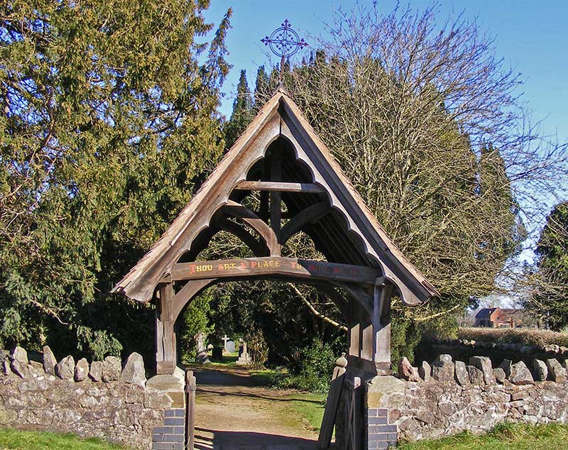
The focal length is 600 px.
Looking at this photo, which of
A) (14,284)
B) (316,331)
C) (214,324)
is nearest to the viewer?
(14,284)

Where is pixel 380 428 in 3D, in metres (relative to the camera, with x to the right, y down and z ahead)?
(1.31, 2.76, 8.11)

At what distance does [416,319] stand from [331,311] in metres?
3.06

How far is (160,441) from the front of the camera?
25.7 ft

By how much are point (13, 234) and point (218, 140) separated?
27.1 feet

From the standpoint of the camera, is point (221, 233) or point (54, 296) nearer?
point (54, 296)

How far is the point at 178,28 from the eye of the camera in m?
14.2

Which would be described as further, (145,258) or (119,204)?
(119,204)

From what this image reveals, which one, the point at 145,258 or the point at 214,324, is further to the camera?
the point at 214,324

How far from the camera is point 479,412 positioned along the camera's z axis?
8531mm

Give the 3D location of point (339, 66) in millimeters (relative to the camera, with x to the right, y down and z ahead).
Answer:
(1697, -4833, 18219)

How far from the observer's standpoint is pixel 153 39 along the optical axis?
13.4 metres

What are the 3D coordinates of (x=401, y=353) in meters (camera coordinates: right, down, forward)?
(4.09, 4.46, 20.81)

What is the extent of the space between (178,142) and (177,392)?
764 centimetres

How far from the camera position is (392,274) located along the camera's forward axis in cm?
784

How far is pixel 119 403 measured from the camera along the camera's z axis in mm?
7895

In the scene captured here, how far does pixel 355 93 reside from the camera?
1741 cm

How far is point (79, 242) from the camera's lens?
11297 millimetres

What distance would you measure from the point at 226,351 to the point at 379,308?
3202 centimetres

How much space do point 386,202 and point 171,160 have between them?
5.98 metres

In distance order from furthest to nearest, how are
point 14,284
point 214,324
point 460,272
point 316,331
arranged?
point 214,324
point 316,331
point 460,272
point 14,284

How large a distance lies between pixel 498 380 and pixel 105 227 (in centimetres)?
833

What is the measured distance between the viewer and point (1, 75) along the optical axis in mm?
10789
